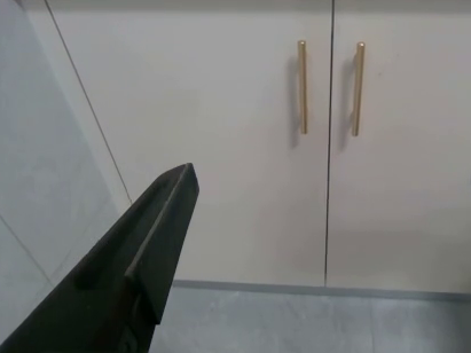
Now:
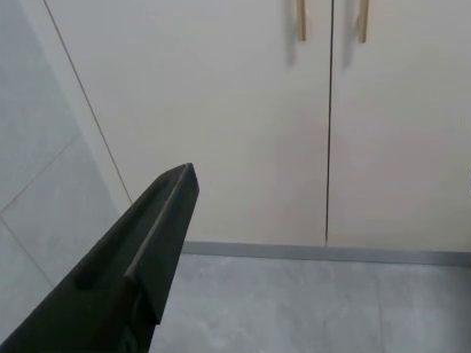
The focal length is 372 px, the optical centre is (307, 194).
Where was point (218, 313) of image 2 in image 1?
[228, 345]
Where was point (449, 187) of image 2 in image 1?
[433, 240]
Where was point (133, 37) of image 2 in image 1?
[158, 124]
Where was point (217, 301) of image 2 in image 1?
[227, 335]
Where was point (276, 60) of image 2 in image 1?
[281, 143]
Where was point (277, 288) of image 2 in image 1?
[281, 321]
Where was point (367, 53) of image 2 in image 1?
[359, 141]
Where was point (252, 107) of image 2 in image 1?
[260, 178]
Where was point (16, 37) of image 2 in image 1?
[59, 128]
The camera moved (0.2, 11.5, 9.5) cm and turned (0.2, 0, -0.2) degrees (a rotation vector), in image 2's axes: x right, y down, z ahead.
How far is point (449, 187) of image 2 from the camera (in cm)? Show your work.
Same point in image 1: (433, 240)
Lens distortion: small
With the camera's turn undone = (433, 240) rotated by (-0.2, 0, 0.2) degrees = (433, 242)
Shift in y = 242 - 187 = 55 px
Pixels from centre = 242 - 194 = 48 px
Depth = (focal length × move down - pixels from centre × move ahead) / shift = (372 × 11.5 - 48 × 9.5) / 55 = (4278 - 456) / 55 = 3822 / 55 = 69.5 cm
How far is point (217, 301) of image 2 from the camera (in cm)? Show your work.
Same point in image 1: (227, 335)
Lens distortion: small
With the camera's turn undone = (227, 335) rotated by (-0.2, 0, 0.2) degrees = (226, 336)
Shift in y = 336 - 301 = 35 px
Pixels from centre = 336 - 194 = 142 px
Depth = (focal length × move down - pixels from centre × move ahead) / shift = (372 × 11.5 - 142 × 9.5) / 35 = (4278 - 1349) / 35 = 2929 / 35 = 83.7 cm
